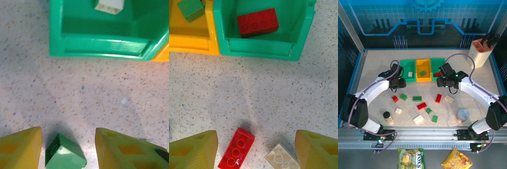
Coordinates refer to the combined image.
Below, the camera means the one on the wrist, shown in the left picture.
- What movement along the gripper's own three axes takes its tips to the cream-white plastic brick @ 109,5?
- 4.7 cm to the right / 8.3 cm up / 12.2 cm forward
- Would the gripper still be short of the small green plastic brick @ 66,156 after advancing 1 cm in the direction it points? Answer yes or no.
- yes
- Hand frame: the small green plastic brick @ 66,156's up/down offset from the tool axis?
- 7.1 cm down
